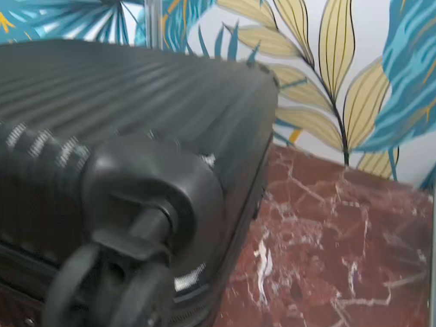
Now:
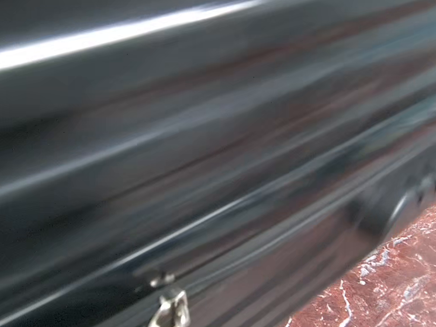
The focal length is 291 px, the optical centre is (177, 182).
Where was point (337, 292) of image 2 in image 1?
hidden
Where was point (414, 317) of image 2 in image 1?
hidden
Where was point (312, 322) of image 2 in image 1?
hidden
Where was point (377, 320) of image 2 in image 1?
hidden
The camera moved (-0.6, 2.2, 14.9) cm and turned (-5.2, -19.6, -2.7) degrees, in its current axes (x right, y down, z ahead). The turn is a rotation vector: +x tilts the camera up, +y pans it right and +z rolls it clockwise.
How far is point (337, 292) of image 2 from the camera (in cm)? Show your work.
In image 1: hidden, so can't triangulate
Depth ≈ 20.3 cm
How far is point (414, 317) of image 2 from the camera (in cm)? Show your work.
In image 1: hidden, so can't triangulate
Depth ≈ 18.4 cm
